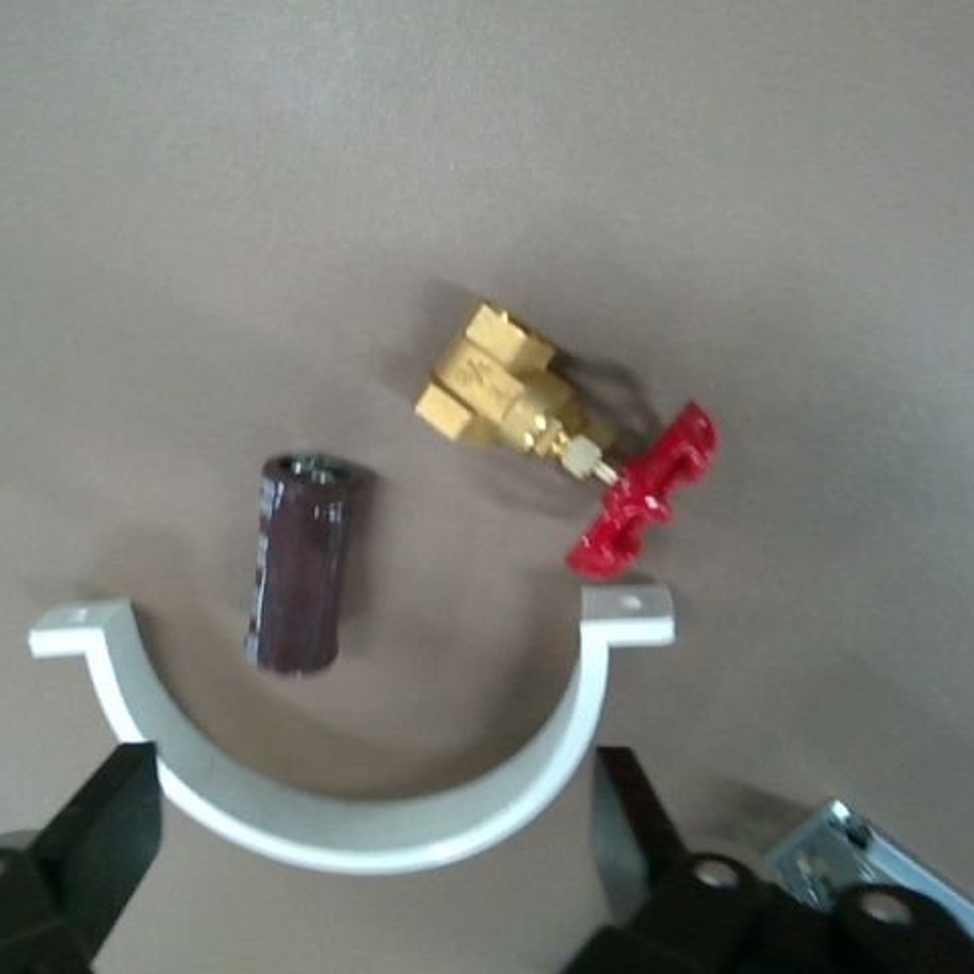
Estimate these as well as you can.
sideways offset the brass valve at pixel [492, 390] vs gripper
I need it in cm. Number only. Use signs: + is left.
-2.8

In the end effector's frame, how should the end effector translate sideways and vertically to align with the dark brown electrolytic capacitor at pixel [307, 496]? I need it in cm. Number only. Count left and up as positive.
(+2.2, +5.7)

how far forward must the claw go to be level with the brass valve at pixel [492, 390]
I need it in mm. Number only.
48

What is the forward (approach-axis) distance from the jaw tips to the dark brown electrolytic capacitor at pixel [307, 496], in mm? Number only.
57

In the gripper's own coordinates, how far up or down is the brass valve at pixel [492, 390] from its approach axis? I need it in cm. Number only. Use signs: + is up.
+8.6

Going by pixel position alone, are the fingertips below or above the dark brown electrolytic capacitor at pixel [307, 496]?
below

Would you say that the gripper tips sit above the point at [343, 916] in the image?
yes

